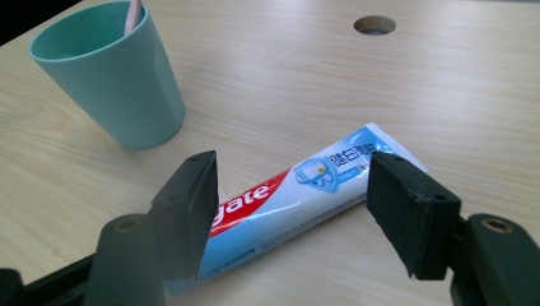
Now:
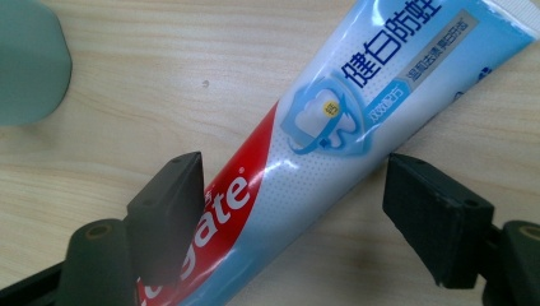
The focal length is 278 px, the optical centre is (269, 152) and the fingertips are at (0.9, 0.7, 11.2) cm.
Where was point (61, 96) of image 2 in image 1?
[163, 142]
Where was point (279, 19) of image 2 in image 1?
[302, 140]
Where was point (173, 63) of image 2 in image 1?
[239, 144]
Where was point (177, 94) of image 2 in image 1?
[234, 158]
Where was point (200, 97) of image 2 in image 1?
[247, 162]
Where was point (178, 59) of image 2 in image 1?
[243, 143]
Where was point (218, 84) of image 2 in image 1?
[260, 159]
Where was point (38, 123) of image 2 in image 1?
[138, 151]
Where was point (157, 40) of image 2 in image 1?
[235, 132]
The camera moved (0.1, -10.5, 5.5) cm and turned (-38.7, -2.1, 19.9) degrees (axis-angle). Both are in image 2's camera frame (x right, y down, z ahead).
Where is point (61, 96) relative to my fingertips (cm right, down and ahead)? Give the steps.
Same point in image 1: (163, 142)
Lens distortion: small
Corrected for the turn = (163, 142) rotated by (38.7, 2.1, -19.9) degrees = (116, -28)
Shift in y = -28 - 96 = -124 px
Pixels from centre = -28 - 152 = -180 px
Depth = (focal length * move down - pixels from centre * move ahead) / shift = (278 * (-10.5) - (-180) * 5.5) / (-124) = (-2919 - (-990)) / (-124) = -1929 / (-124) = 15.6 cm
Right of the camera = (x - centre x) * depth / focal length = (61 - 269) * 15.6 / 278 = -11.7 cm
Down from the camera = (y - centre y) * depth / focal length = (96 - 152) * 15.6 / 278 = -3.1 cm
Offset = (right, down, depth) - fingertips = (-11.7, -3.1, 15.6) - (0.9, 0.7, 11.2) = (-12.6, -3.8, 4.4) cm
Between the fingers? no
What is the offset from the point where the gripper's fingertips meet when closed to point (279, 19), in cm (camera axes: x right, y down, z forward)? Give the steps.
Same point in image 1: (302, 140)
Lens distortion: small
Corrected for the turn = (302, 140) rotated by (38.7, 2.1, -19.9) degrees = (276, -106)
Shift in y = -106 - 19 = -125 px
Pixels from centre = -106 - 152 = -258 px
Depth = (focal length * move down - pixels from centre * move ahead) / shift = (278 * (-10.5) - (-258) * 5.5) / (-125) = (-2919 - (-1419)) / (-125) = -1500 / (-125) = 12.0 cm
Right of the camera = (x - centre x) * depth / focal length = (279 - 269) * 12.0 / 278 = 0.4 cm
Down from the camera = (y - centre y) * depth / focal length = (19 - 152) * 12.0 / 278 = -5.7 cm
Offset = (right, down, depth) - fingertips = (0.4, -5.7, 12.0) - (0.9, 0.7, 11.2) = (-0.5, -6.4, 0.8) cm
Between the fingers? no
